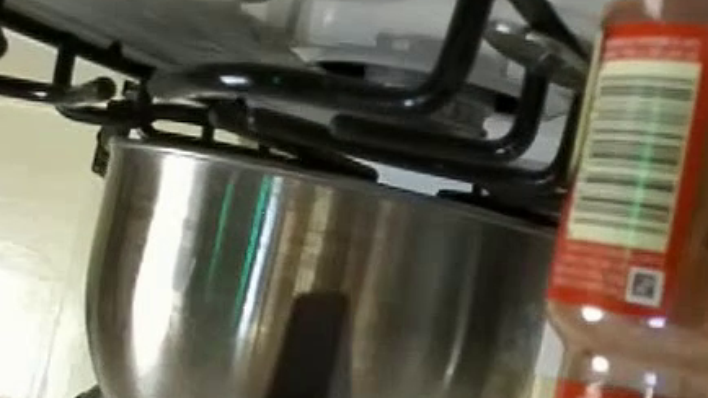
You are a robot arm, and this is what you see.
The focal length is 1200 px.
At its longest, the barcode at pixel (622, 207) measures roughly 3.1 cm.
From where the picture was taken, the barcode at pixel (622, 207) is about 19.8 cm away.
